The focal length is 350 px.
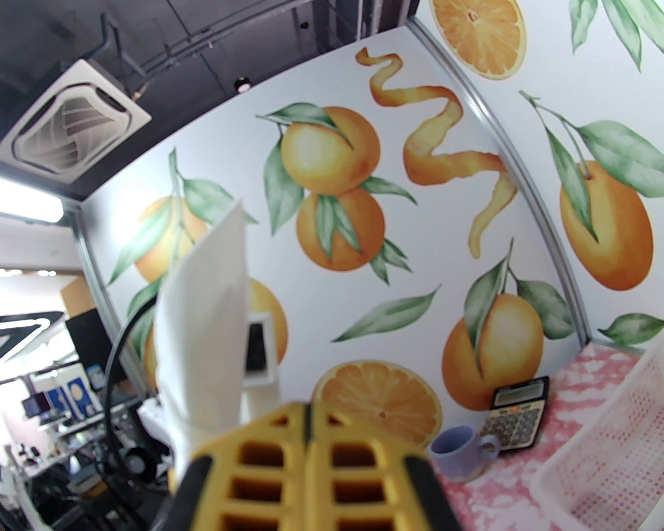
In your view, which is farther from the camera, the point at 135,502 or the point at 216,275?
the point at 135,502

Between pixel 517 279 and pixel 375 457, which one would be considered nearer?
pixel 375 457

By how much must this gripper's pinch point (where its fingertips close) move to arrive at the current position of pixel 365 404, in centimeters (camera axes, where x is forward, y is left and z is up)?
(60.3, -11.4, -28.8)

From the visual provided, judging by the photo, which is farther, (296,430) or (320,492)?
(296,430)

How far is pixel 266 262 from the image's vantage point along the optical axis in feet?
2.374

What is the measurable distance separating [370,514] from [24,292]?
16.152ft

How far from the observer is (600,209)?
46.9 cm

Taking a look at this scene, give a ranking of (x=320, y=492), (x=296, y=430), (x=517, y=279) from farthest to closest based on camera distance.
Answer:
(x=517, y=279)
(x=296, y=430)
(x=320, y=492)

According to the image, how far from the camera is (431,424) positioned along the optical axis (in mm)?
676

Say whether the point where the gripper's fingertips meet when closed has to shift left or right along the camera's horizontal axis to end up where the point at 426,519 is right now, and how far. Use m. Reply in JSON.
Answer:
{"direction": "right", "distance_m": 0.016}

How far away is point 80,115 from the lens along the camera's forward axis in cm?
172.3

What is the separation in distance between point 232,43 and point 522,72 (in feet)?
10.393

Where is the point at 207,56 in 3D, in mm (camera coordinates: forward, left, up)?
(2888, 1030, 1905)

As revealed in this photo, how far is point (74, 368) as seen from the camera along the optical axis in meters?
3.549

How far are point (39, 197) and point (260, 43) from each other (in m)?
3.251

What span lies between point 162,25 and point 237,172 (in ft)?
7.706

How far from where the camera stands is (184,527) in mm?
37

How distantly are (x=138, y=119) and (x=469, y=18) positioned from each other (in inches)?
92.76

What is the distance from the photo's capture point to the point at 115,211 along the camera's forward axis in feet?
2.477

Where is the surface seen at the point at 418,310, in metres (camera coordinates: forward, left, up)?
(0.698, -0.224, -0.126)

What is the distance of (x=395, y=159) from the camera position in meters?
0.718

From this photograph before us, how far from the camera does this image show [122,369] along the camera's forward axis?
0.837 m

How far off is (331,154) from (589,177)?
549 millimetres

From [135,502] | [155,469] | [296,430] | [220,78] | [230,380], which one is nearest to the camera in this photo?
[296,430]

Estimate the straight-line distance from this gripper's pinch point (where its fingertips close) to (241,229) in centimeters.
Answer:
6.9

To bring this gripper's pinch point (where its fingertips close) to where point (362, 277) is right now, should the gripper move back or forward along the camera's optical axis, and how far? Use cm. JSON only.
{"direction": "forward", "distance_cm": 61.9}

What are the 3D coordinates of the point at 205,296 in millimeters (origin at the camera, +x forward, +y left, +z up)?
(99, 32, -14)
